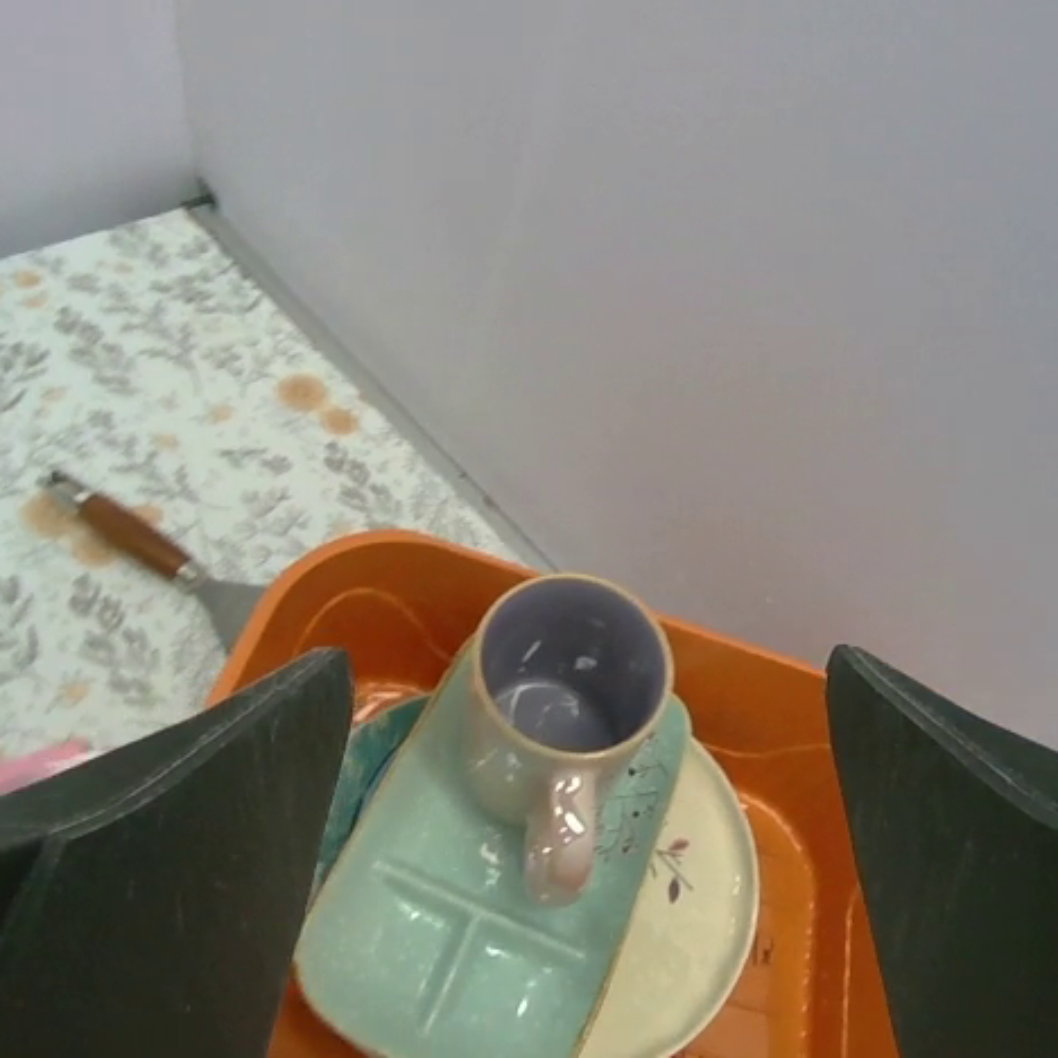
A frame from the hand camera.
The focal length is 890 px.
[request] distance between the lavender-lined mug at (573, 677) and the cream round plate at (692, 925)? Answer in a sentence.
[reply] distance from the lavender-lined mug at (573, 677) to the cream round plate at (692, 925) is roughly 0.160 m
[request] For a two-finger grasp, how wide is the lavender-lined mug at (573, 677)? Tell me briefly.
[reply] Width-wise, the lavender-lined mug at (573, 677) comes in at 0.070 m.
